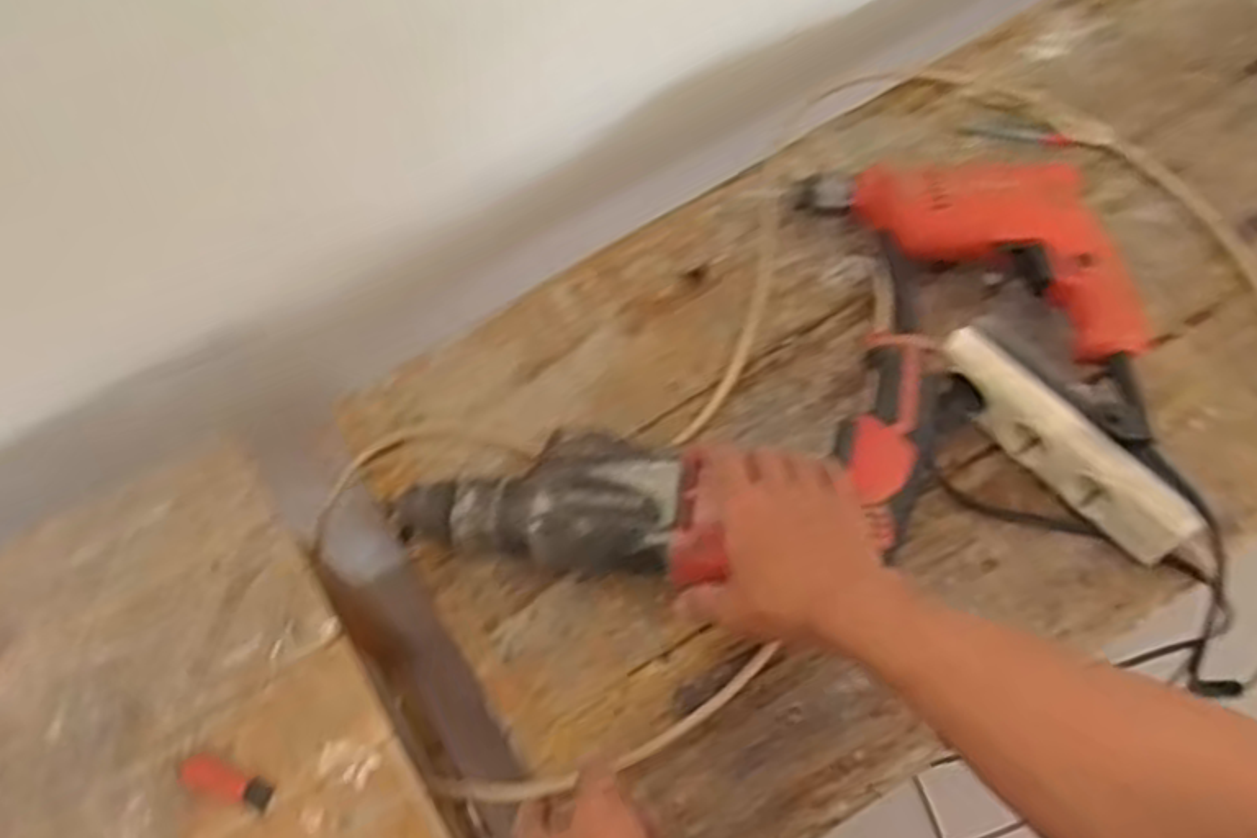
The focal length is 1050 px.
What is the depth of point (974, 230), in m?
0.723
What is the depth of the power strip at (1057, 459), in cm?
70.2
